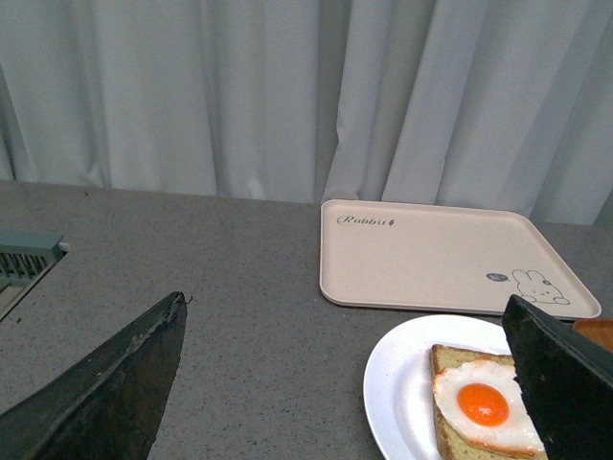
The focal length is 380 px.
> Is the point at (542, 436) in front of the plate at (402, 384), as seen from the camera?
yes
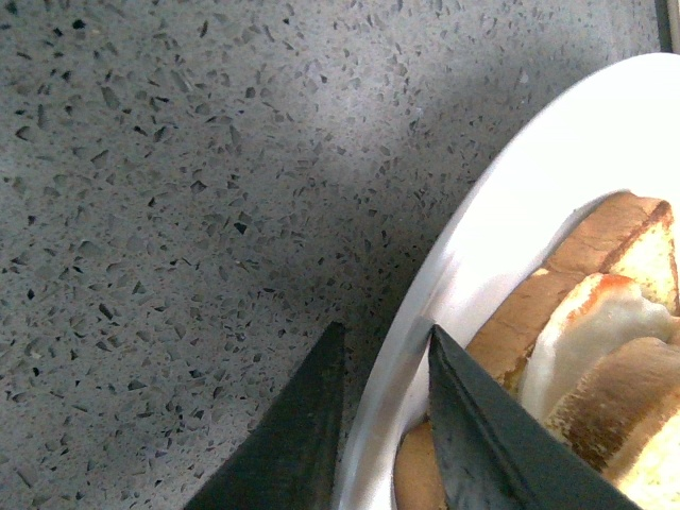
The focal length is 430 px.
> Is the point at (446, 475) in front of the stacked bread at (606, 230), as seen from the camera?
yes
